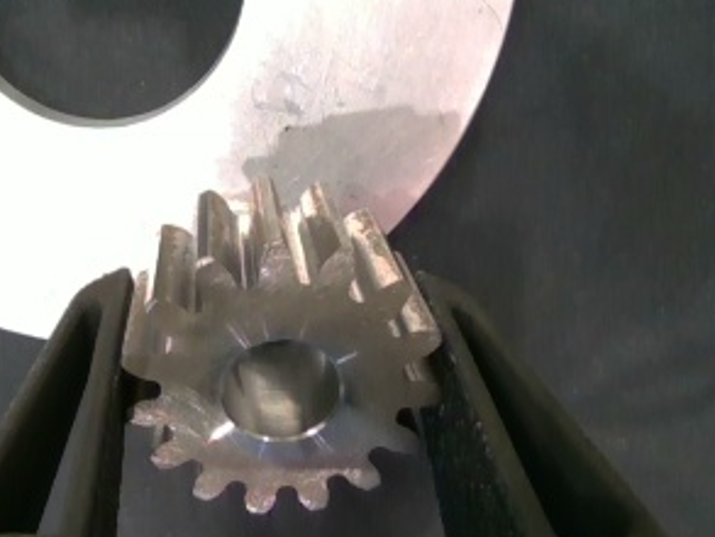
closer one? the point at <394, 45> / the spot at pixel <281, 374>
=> The spot at pixel <281, 374>.
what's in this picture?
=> A toothed metal gear between two black gripper fingers, with a shiny flat metal ring on a dark surface behind it.
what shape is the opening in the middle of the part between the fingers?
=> It's a round hole.
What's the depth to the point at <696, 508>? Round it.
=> ~20 cm.
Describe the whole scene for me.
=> A metal gear with a round central bore sits between two dark gripper fingers. Behind it, at the upper left, is a bright, flat metal disc or ring with a circular hole, partly out of frame. The background surface is dark and plain.
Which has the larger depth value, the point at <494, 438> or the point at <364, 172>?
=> The point at <364, 172>.
